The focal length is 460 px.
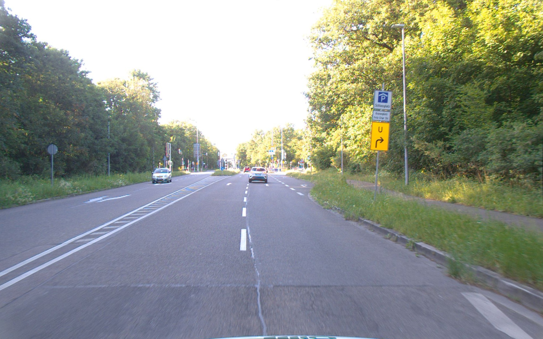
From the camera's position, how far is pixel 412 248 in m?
8.99

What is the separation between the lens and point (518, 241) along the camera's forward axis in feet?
21.5

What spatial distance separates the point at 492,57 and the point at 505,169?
25.5 feet

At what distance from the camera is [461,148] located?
1911cm

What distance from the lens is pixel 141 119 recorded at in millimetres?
79895

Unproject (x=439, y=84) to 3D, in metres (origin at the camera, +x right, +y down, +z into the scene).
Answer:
(8.41, -4.05, 23.44)

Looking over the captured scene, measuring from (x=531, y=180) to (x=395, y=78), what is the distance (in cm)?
1715

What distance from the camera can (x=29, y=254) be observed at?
7.76 metres

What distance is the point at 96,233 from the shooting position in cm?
1003

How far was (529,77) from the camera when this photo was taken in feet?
71.2

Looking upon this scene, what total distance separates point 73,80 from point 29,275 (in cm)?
4388

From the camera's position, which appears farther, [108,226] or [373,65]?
[373,65]

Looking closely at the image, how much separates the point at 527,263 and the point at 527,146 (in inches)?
410

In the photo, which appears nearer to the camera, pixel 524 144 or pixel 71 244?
pixel 71 244

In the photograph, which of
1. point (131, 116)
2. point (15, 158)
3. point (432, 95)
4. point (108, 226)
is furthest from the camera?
point (131, 116)

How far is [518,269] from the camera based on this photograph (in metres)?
5.96

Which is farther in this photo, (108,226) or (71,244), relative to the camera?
(108,226)

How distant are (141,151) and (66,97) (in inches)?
1142

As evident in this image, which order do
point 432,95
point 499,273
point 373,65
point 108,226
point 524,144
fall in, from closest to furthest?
point 499,273 < point 108,226 < point 524,144 < point 432,95 < point 373,65

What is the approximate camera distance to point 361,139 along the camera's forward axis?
47.0 m

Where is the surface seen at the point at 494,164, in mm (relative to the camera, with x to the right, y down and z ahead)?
(7783, -77, 16255)

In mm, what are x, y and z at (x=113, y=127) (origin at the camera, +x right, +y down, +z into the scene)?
(-22913, -5259, 64437)

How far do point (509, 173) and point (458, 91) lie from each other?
21.4 feet
